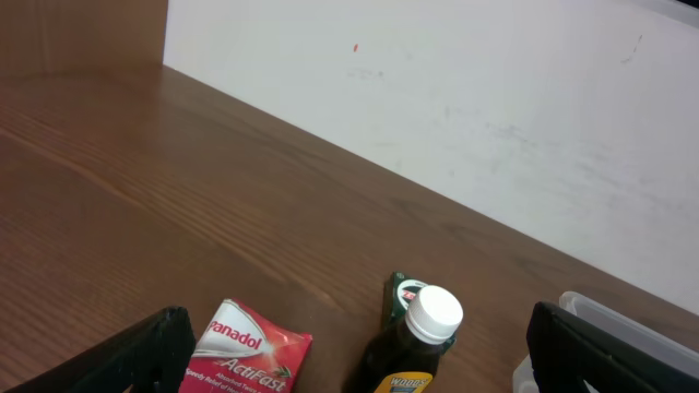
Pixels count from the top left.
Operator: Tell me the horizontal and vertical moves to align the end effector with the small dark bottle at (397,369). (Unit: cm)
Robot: Right: 2.8 cm, then down: 11.8 cm.
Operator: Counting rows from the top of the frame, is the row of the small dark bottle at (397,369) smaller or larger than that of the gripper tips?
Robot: Larger.
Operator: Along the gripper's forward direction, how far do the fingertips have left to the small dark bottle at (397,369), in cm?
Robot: 7.8 cm.
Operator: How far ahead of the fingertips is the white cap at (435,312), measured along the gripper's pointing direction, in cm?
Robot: 8.3 cm.
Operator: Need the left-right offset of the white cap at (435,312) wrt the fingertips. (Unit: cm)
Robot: Right: 4.8 cm.
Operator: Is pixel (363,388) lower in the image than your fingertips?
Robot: Yes.
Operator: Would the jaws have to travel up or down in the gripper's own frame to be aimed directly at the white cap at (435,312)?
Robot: Down.
